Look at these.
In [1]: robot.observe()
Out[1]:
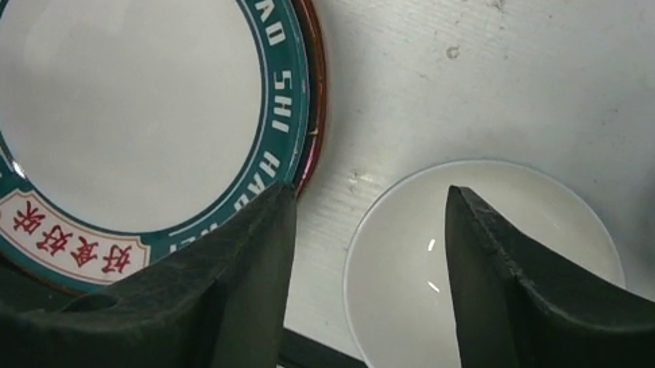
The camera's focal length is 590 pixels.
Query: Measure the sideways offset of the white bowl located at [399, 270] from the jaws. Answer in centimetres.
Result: 1.3 cm to the right
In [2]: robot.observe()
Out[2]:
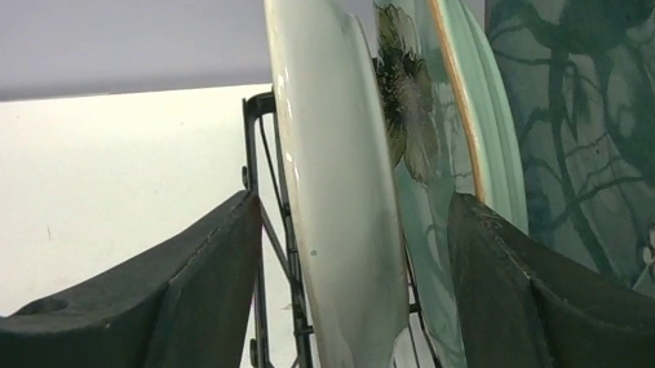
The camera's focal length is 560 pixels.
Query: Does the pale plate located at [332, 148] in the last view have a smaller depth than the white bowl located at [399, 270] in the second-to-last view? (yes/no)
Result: yes
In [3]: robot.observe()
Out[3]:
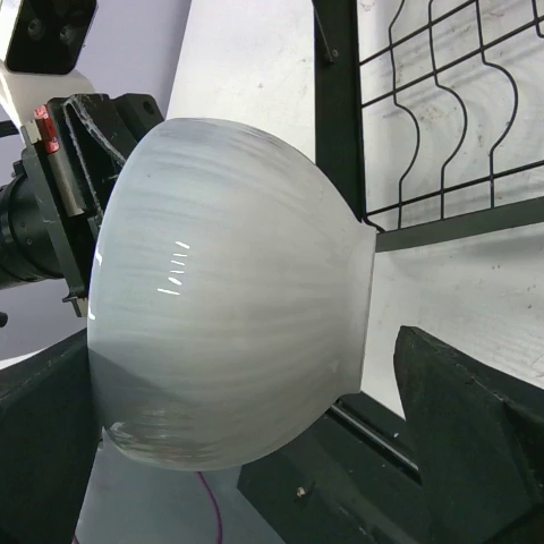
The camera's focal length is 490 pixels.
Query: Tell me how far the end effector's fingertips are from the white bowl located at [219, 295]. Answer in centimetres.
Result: 3.7 cm
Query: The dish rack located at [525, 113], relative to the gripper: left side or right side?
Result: right
